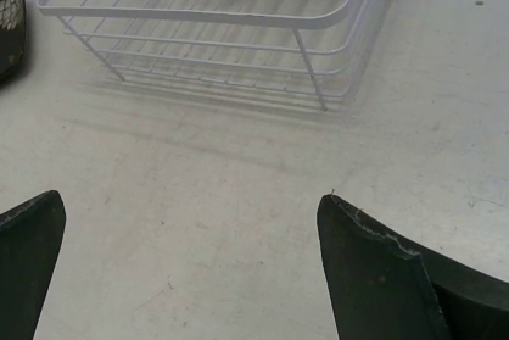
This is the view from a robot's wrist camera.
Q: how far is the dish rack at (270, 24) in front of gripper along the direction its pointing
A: About 199 millimetres
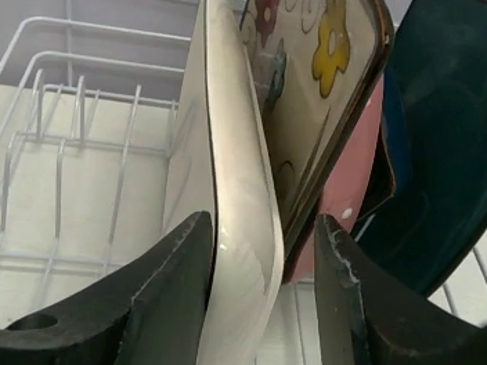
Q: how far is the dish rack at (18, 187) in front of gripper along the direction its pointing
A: About 134 millimetres
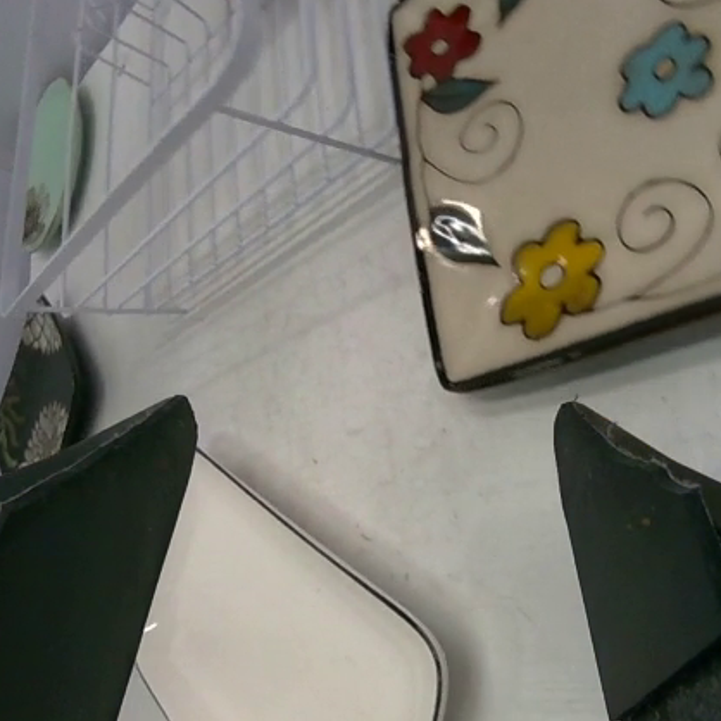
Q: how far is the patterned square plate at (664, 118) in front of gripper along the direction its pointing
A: About 137 millimetres
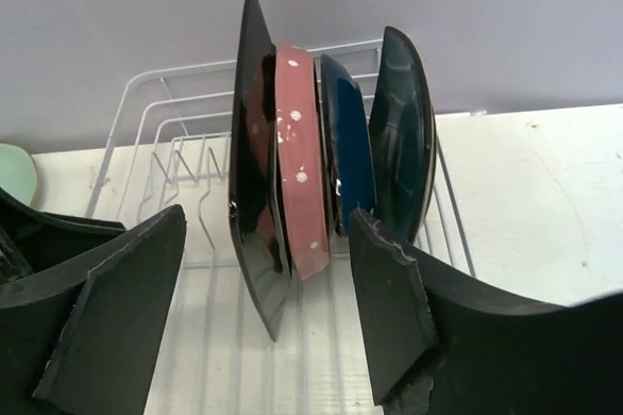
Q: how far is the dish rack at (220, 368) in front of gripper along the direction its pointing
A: About 16 millimetres
